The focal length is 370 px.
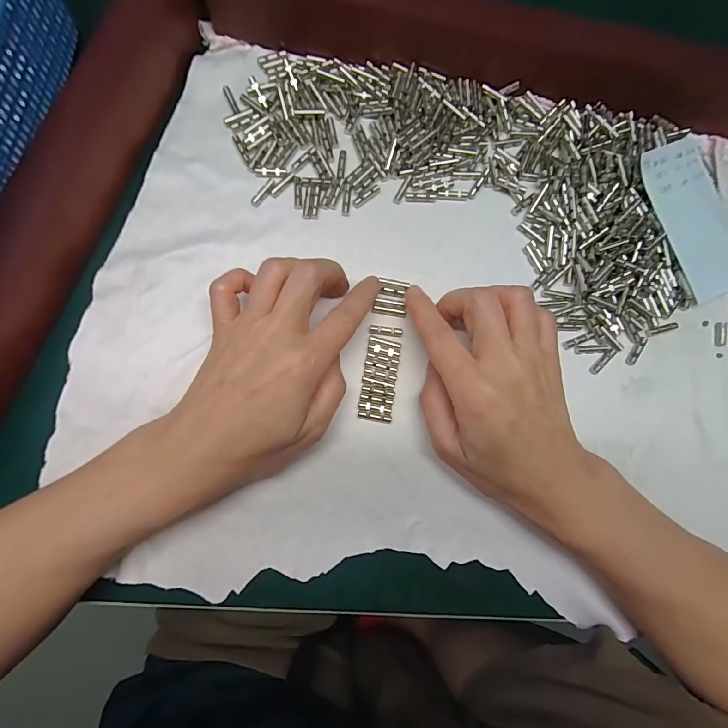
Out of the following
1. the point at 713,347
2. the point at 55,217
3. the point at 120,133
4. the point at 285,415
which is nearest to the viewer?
the point at 285,415

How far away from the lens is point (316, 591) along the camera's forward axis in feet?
0.673

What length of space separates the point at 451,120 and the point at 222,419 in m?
0.239

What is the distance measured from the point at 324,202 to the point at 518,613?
0.274m

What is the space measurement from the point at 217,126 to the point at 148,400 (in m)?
0.180

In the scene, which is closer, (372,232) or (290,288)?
(290,288)

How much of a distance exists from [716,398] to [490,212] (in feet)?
0.624

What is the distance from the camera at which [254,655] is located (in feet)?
1.127

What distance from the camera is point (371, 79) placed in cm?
24.8

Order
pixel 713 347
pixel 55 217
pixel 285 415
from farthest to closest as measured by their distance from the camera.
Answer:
pixel 713 347 > pixel 55 217 > pixel 285 415

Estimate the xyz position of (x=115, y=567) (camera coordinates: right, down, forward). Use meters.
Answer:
(-0.132, 0.108, 0.196)

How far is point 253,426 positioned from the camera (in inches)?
6.87

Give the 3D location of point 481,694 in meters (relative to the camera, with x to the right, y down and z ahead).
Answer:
(0.072, 0.202, 0.226)

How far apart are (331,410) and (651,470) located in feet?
0.669

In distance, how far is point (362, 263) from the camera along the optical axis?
23.7cm

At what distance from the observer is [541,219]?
0.810 ft

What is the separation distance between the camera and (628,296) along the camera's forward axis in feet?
0.786

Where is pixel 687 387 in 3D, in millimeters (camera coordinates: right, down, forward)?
(208, 15, 239)

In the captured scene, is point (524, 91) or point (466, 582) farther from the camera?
point (524, 91)

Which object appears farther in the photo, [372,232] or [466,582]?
[372,232]

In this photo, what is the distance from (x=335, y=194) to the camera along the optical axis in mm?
239

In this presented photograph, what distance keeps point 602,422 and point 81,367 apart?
315 mm

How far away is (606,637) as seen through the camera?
210 millimetres
